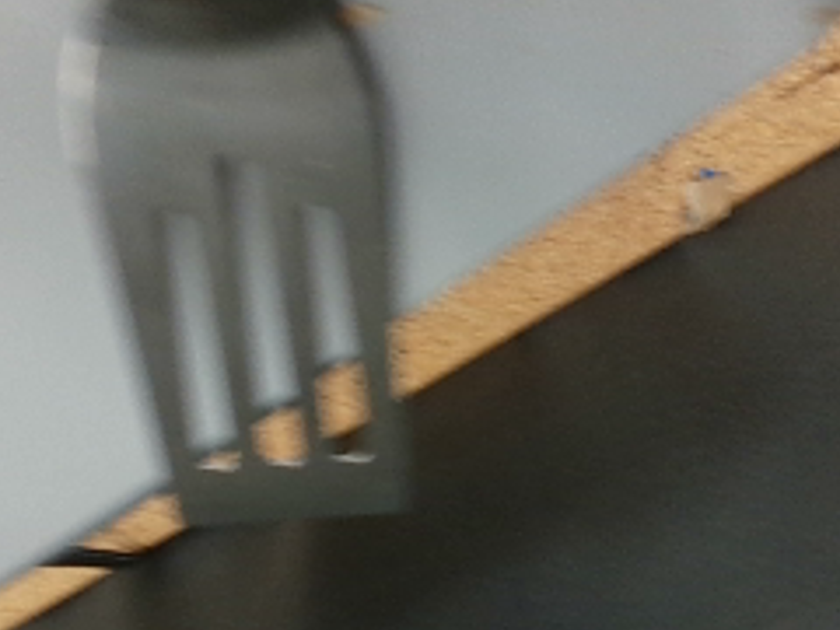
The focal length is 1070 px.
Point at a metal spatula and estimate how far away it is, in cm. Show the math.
Location: (229, 68)
Endpoints: (118, 249), (387, 225)
Size in the image = √((387 - 118)² + (249 - 225)²) = 270 px
Real size ≈ 4.0 cm
Depth = focal length × real size / size in the image = 1070 × 4.0 / 270 = 15.9 cm
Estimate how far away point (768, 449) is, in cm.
32.4
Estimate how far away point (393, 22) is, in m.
0.146
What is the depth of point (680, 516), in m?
0.326
